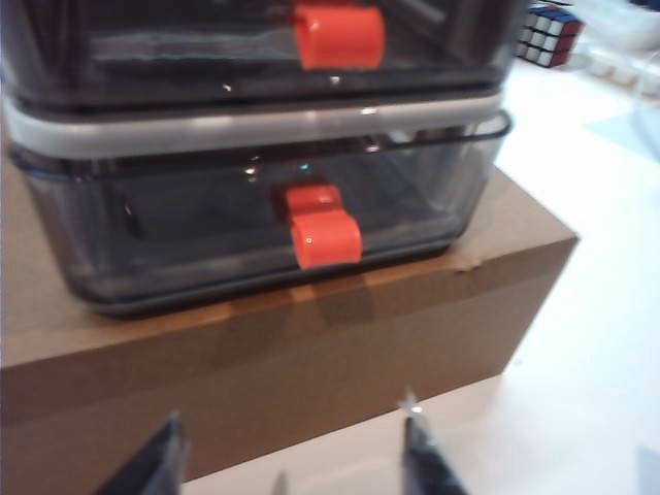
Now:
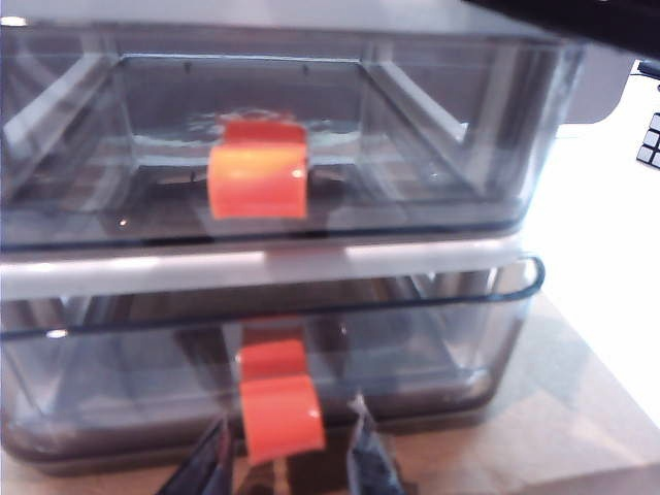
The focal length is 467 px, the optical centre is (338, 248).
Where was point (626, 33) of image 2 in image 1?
moved
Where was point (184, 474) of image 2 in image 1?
on the gripper
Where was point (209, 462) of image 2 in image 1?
on the gripper
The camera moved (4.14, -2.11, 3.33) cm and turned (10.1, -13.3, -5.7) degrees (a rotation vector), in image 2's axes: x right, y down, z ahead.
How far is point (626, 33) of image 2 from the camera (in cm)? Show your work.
Same point in image 1: it moved, so can't triangulate
Estimated depth: about 6.9 cm
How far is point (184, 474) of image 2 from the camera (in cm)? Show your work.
Same point in image 1: it moves with the camera, so can't triangulate
Estimated depth: about 7.8 cm
